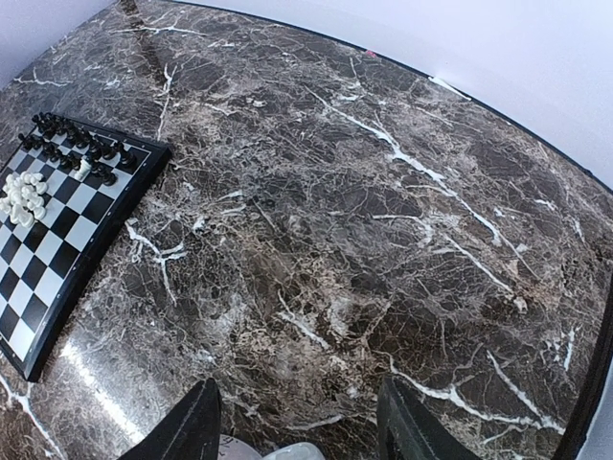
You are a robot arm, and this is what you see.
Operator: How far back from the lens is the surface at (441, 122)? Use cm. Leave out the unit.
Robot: 33.9
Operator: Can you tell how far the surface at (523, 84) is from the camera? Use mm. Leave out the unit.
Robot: 316
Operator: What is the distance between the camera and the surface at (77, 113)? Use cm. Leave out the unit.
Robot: 39.8
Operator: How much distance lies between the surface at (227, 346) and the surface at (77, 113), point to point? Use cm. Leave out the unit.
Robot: 41.6
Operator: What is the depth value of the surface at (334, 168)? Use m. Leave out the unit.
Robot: 0.316
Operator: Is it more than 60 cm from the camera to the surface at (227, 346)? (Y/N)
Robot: N
